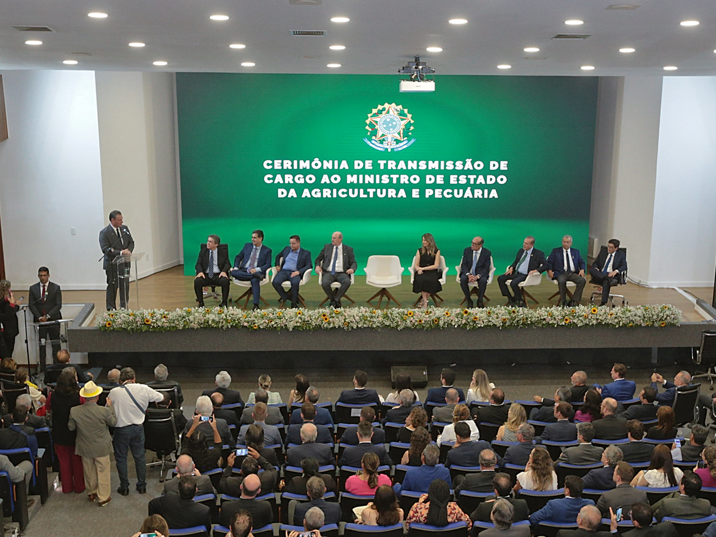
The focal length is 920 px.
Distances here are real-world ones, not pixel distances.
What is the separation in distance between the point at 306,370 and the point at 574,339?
3576mm

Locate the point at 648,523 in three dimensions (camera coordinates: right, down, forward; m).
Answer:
(1.84, 1.62, 5.67)

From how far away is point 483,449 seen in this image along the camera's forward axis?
7066 millimetres

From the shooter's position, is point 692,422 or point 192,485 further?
point 692,422

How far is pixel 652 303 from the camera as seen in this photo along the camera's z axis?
13495mm

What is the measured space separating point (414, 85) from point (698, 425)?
453cm

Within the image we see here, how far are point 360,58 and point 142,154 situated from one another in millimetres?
6450

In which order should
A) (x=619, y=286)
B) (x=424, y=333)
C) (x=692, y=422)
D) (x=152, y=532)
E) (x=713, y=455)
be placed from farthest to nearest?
(x=619, y=286)
(x=424, y=333)
(x=692, y=422)
(x=713, y=455)
(x=152, y=532)

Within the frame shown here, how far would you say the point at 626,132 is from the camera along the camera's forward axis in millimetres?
15027

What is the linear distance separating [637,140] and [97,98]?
872 cm

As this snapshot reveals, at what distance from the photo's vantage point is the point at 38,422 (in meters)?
8.64

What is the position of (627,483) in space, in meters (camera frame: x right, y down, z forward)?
(1.92, 1.53, 6.37)

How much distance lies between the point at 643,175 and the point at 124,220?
8543mm

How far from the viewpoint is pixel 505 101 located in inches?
650

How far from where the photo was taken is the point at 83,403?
8.29 meters

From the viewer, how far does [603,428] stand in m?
7.89

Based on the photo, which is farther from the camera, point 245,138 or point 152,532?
point 245,138

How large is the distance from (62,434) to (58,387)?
0.42m

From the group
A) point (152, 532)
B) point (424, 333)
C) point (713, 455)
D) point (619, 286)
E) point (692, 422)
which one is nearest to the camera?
point (152, 532)

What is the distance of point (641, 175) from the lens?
1498cm

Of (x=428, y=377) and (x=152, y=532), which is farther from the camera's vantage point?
(x=428, y=377)

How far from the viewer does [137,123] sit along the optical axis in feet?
49.6

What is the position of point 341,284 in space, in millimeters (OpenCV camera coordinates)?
(-226, 221, 12973)
